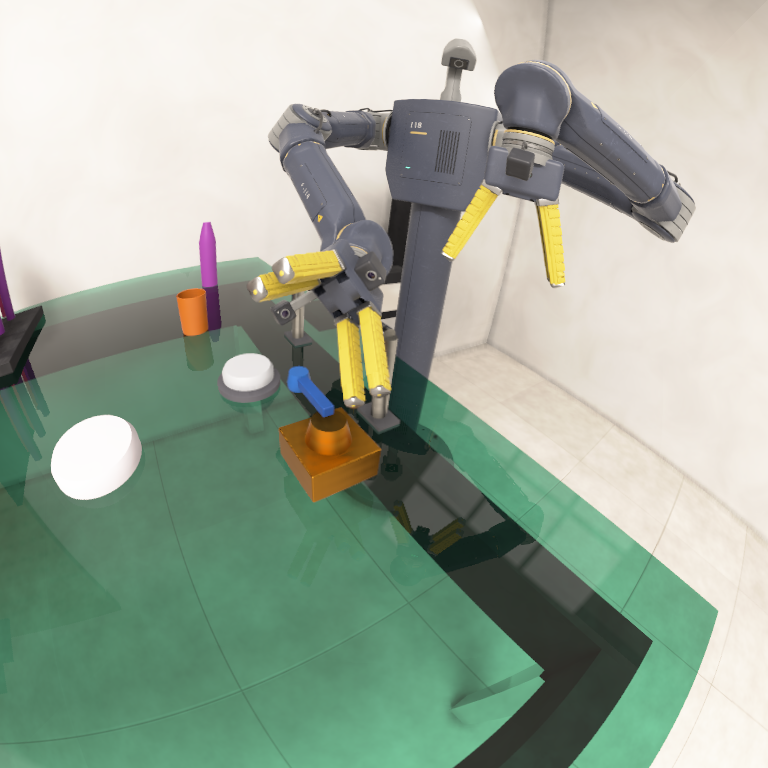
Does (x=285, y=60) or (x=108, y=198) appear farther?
(x=285, y=60)

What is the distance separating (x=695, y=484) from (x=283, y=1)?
3.183 meters

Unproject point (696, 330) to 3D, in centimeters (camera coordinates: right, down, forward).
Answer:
(171.7, -29.4, 140.6)

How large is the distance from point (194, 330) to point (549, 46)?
8.898 feet

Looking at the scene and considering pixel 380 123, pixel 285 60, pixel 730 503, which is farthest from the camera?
pixel 730 503

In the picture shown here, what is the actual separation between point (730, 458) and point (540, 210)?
7.067ft

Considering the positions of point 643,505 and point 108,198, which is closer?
point 108,198

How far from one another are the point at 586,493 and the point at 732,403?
3.451 ft

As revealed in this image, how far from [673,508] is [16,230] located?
3.128m

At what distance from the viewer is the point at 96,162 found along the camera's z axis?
747 mm

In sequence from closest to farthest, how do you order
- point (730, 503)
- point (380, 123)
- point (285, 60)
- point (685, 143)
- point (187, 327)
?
point (187, 327) → point (380, 123) → point (285, 60) → point (685, 143) → point (730, 503)

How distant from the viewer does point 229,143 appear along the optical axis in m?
1.009

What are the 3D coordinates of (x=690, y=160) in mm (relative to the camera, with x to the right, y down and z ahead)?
(1635, -1192, 1115)

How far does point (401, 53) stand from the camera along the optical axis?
1.118 metres

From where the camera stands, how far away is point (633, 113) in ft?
4.106

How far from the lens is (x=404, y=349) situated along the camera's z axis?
116.2 centimetres

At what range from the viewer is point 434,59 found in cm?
120.9

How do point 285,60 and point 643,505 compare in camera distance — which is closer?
point 285,60

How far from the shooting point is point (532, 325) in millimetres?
2335

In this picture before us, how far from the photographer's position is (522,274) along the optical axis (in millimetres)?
2284

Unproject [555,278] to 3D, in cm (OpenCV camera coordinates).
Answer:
(21.0, -12.9, 38.8)

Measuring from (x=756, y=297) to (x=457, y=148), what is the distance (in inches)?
68.93

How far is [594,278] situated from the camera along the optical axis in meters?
1.860
